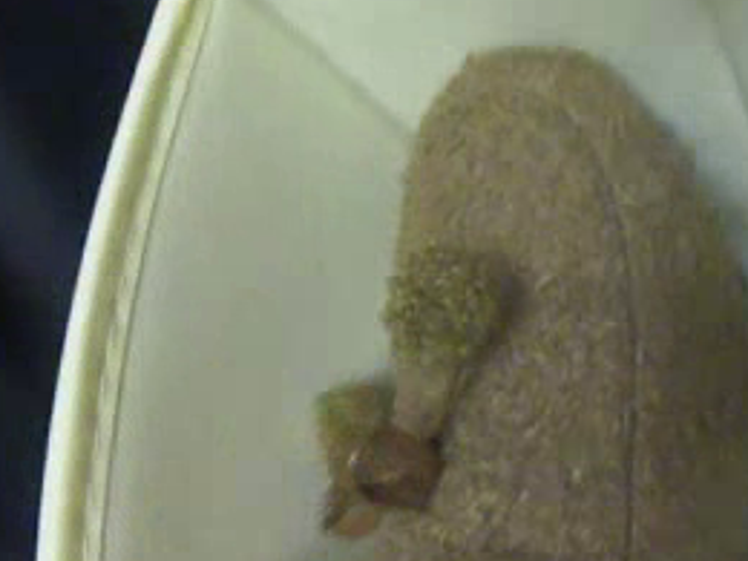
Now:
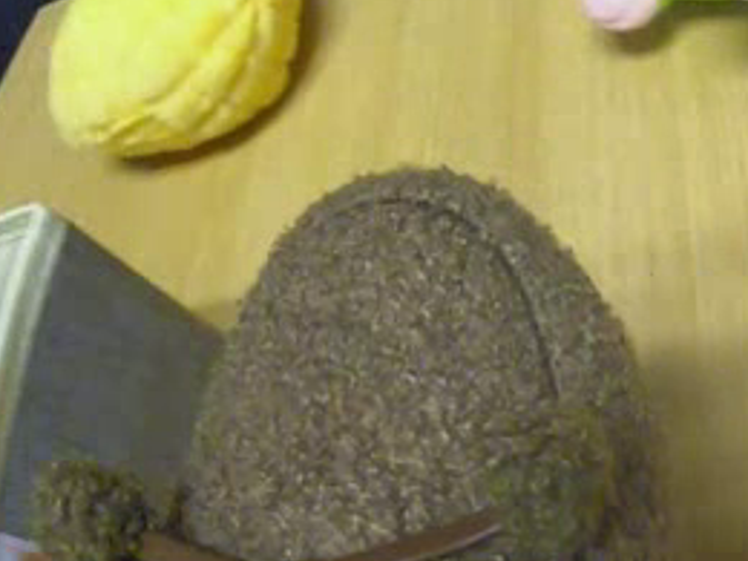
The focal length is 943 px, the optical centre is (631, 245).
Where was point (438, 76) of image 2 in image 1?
out of view
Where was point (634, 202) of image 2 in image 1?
out of view
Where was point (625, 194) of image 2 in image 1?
out of view
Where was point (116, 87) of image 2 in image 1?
out of view
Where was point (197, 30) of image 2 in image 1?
out of view
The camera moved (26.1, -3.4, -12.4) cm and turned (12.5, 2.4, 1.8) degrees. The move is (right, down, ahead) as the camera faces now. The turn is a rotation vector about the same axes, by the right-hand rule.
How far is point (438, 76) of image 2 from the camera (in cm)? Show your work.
Match in image 1: out of view, so can't triangulate
Depth by eye ≈ 48.0 cm
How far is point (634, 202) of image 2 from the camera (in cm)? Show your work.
Match in image 1: out of view, so can't triangulate
Depth by eye ≈ 40.4 cm
